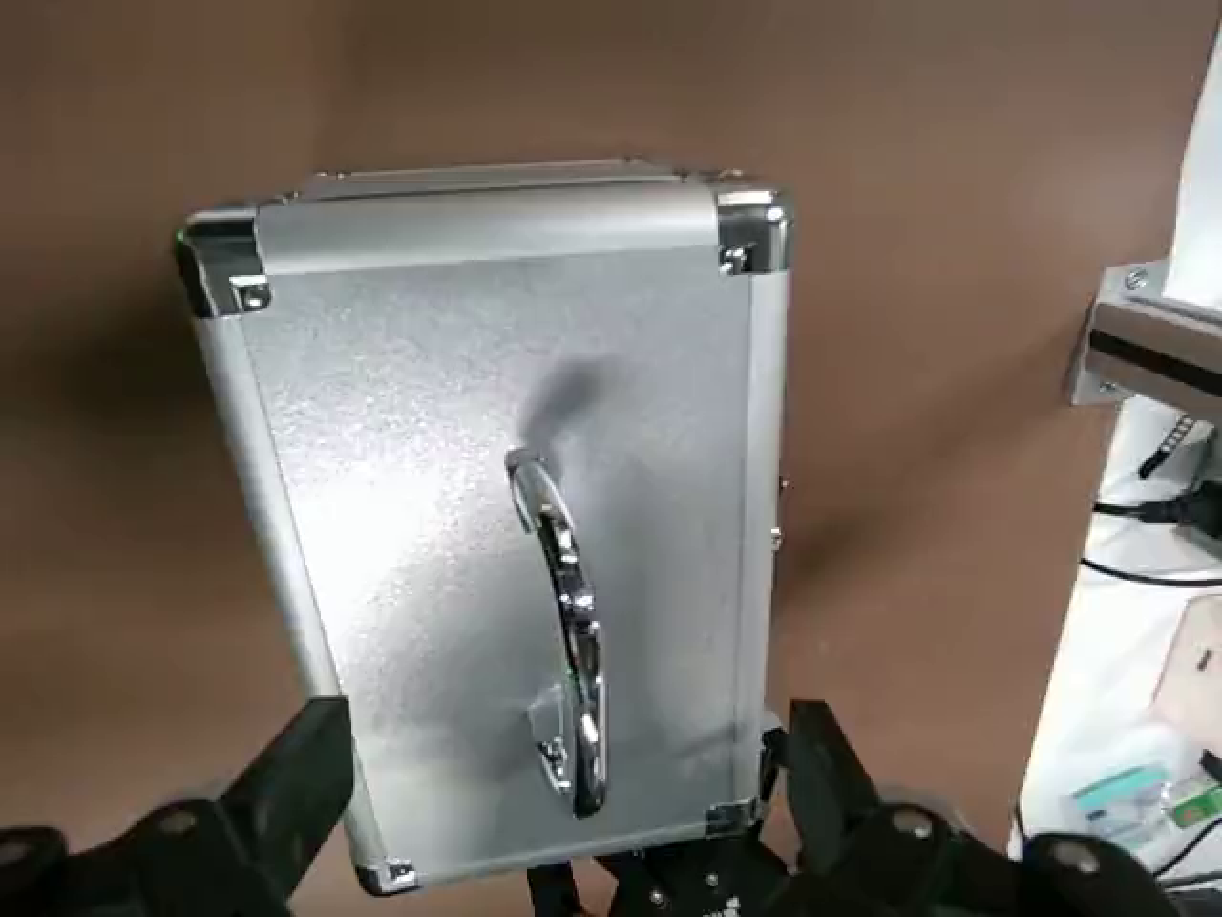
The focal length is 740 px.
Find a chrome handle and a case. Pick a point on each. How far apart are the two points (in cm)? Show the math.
Chrome handle: at (579, 765), depth ≈ 19.9 cm
Case: at (499, 377), depth ≈ 19.6 cm
Offset across the image ≈ 10.6 cm
Depth offset = 19.9 − 19.6 = 0.3 cm
Total distance = √(offset across the image² + depth offset²) = √(10.6² + 0.3²) = 10.6 cm
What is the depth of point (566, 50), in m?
0.304
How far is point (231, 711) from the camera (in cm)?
41.5
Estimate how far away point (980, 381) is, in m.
0.406
